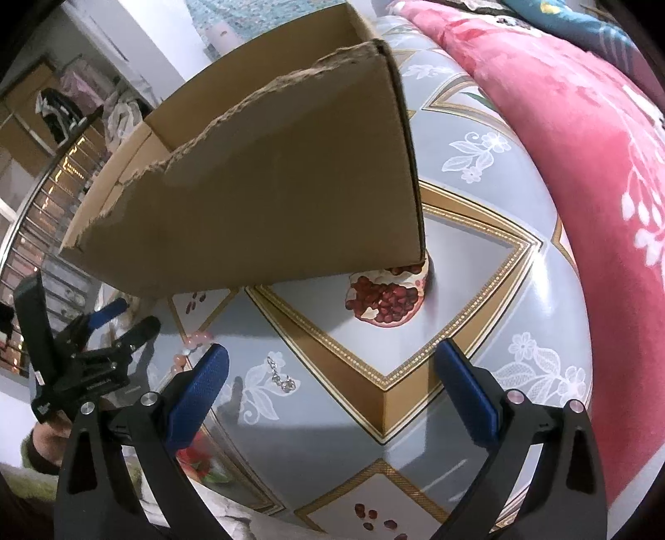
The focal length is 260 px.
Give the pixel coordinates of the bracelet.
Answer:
(188, 345)

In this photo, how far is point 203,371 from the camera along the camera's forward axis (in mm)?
87

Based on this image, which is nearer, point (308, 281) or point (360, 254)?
point (360, 254)

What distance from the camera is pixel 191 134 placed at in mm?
263

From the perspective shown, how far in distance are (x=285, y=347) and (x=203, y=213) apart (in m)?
0.087

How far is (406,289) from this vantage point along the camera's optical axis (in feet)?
0.431

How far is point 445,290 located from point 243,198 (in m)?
0.103

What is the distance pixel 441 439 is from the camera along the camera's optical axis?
0.093 m

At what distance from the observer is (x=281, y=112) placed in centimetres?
5.5

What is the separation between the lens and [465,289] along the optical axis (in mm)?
116

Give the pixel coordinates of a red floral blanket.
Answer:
[573,166]

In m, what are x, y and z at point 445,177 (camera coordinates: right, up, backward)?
(0.073, 0.062, -0.142)

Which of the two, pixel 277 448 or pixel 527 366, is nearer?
pixel 527 366

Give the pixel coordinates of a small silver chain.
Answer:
(288, 386)

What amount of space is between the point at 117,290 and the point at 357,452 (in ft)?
1.166

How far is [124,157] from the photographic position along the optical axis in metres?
0.210

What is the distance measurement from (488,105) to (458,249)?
0.492 ft

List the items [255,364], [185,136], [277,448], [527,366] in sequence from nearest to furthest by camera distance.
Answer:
[527,366]
[277,448]
[255,364]
[185,136]

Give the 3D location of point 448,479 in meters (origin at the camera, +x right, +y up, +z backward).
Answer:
(0.056, -0.096, -0.081)

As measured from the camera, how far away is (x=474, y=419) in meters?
0.066
